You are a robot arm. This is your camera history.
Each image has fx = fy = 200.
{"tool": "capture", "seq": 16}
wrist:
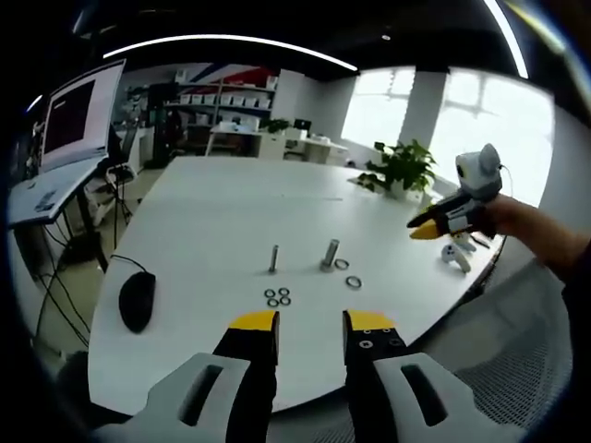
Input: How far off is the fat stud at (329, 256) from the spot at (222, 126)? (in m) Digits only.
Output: 3.33
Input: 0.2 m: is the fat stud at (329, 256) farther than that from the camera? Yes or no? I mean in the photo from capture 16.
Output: yes
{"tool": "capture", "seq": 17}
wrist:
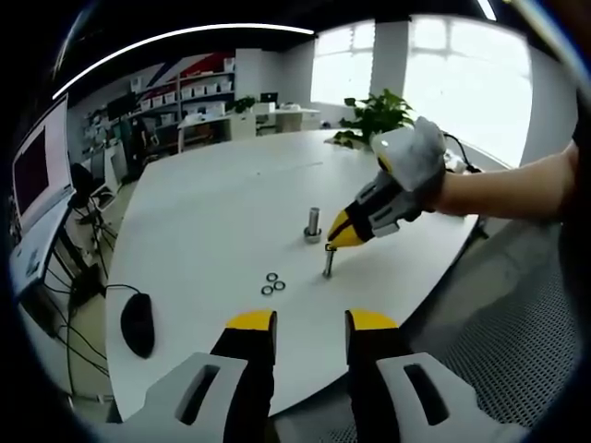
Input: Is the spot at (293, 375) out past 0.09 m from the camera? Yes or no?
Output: yes
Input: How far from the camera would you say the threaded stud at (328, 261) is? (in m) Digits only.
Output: 0.29
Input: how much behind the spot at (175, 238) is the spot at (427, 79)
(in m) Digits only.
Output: 1.28
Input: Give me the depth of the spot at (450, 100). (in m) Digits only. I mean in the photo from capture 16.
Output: 1.81
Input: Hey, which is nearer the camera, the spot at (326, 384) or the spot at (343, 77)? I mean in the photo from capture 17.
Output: spot at (326, 384)
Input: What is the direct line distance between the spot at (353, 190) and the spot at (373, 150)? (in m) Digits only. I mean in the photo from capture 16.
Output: 2.91
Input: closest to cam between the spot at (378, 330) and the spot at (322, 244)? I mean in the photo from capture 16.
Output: spot at (378, 330)
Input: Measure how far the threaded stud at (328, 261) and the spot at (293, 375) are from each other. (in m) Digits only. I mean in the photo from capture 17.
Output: 0.17
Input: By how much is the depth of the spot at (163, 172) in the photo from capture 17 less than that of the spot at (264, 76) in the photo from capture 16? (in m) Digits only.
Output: 3.59
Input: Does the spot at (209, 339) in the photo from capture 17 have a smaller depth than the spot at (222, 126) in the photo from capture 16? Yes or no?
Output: yes
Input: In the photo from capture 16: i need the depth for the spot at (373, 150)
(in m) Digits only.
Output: 3.38
